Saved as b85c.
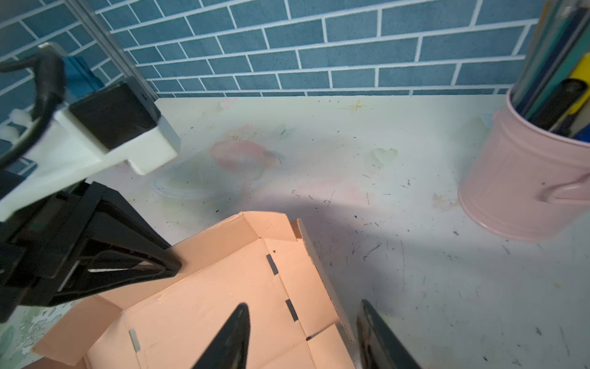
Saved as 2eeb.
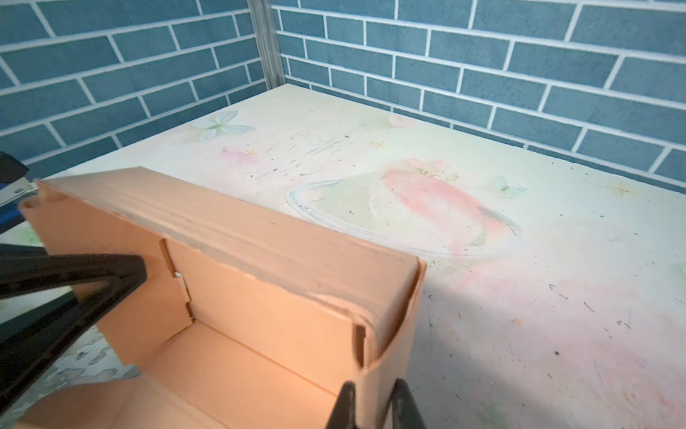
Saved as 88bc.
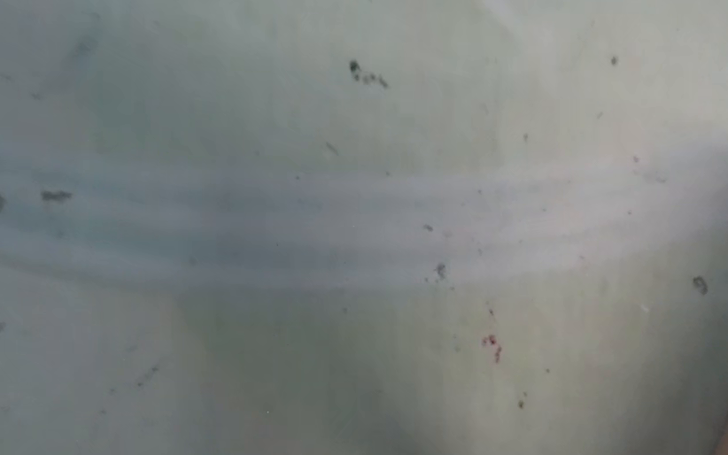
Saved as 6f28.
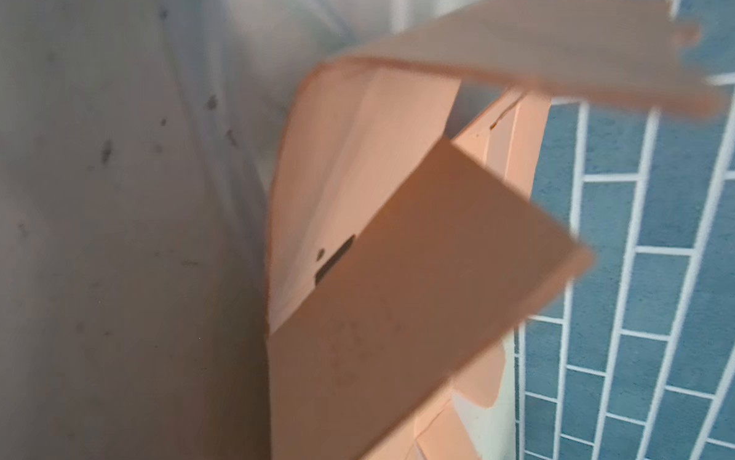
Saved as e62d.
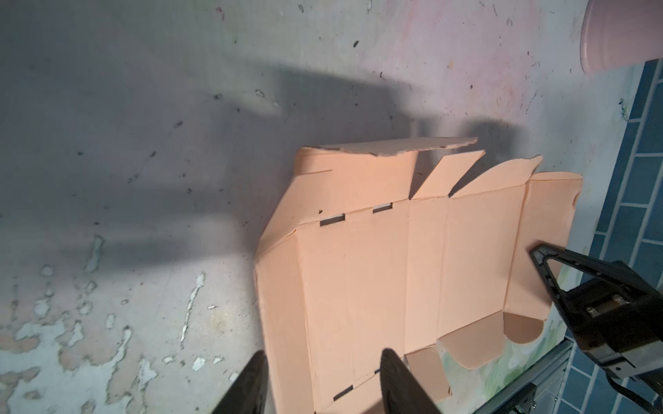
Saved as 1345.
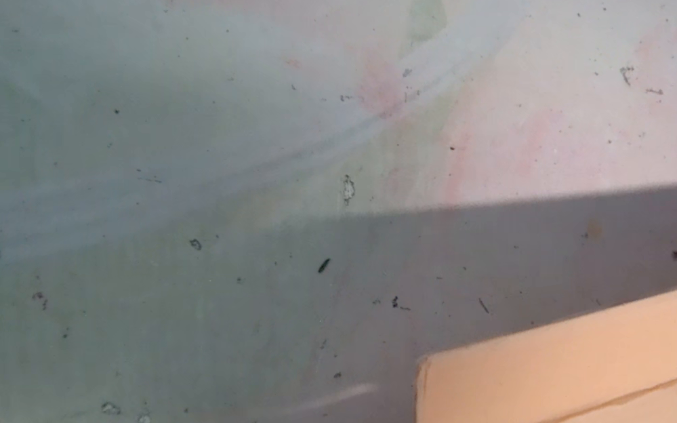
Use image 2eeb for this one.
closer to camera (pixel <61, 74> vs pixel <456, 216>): pixel <456, 216>
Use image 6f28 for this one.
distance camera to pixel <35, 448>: 60 millimetres
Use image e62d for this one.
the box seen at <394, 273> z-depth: 198 millimetres
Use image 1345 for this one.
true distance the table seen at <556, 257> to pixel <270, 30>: 118 millimetres
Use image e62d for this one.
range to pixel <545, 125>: 282 millimetres
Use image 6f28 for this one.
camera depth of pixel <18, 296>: 59 millimetres
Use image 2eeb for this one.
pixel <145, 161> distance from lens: 456 millimetres
